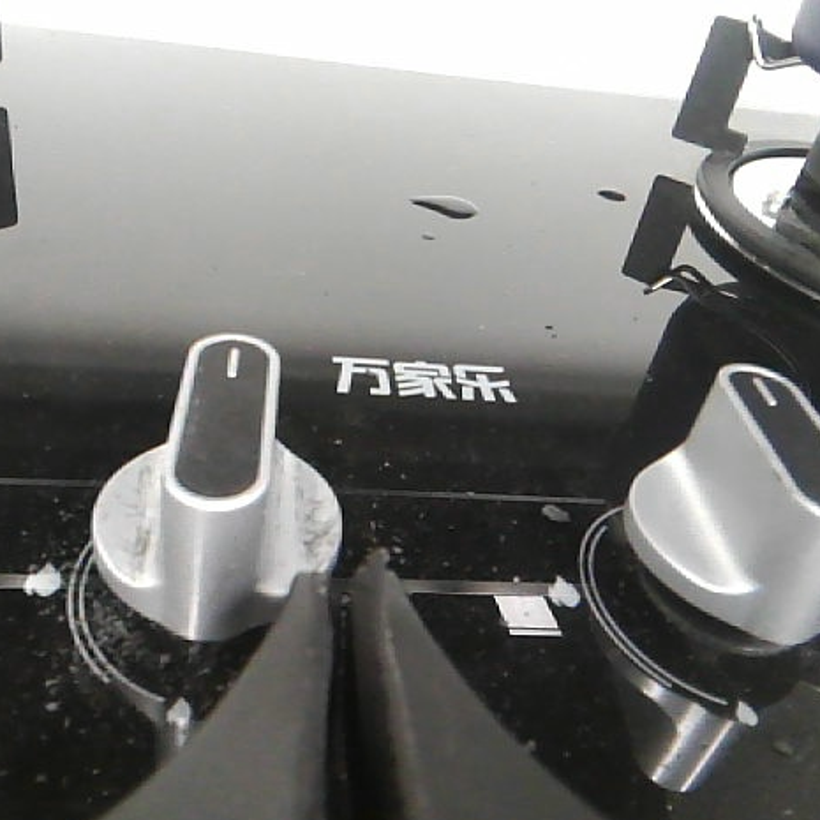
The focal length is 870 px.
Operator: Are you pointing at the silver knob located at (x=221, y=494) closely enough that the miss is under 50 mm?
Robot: Yep.
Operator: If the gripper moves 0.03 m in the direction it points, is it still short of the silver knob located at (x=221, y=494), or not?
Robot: Nope.
